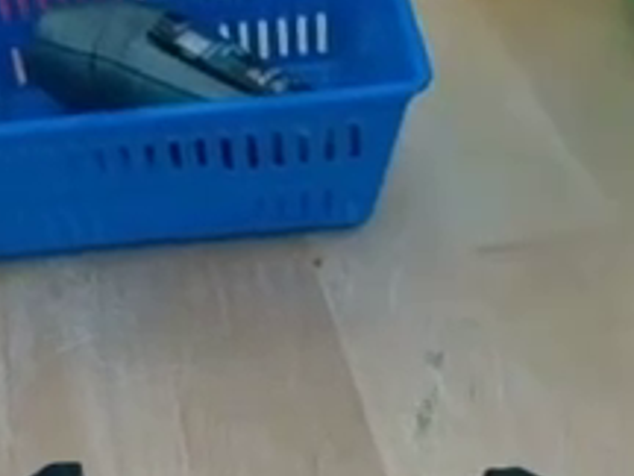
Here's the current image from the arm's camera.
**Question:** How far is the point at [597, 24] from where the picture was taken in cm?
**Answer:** Roughly 37.6cm

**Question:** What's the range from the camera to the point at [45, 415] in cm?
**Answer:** Roughly 24.8cm

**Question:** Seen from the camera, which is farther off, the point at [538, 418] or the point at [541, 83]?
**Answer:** The point at [541, 83]

